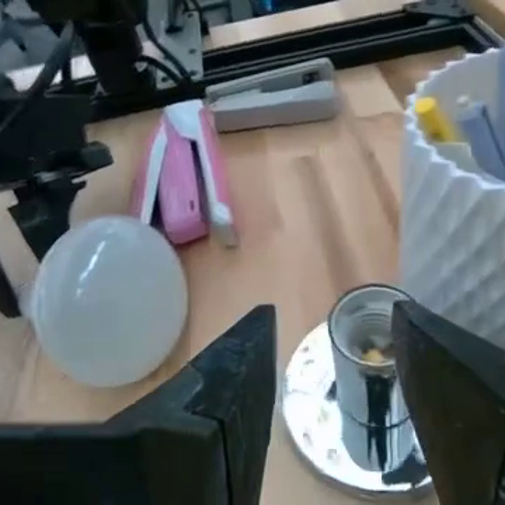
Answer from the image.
Pick the nearer of the grey stapler at (x=286, y=96) and the pink stapler at (x=181, y=180).
=> The pink stapler
What is the direct line distance between the grey stapler at (x=286, y=96) and the pink stapler at (x=181, y=180)?
=> 0.138 meters
From end to end, how long is the grey stapler at (x=286, y=96)?
=> 0.116 meters
Could you tell me the width of the pink stapler at (x=181, y=180)?
=> 0.070 meters
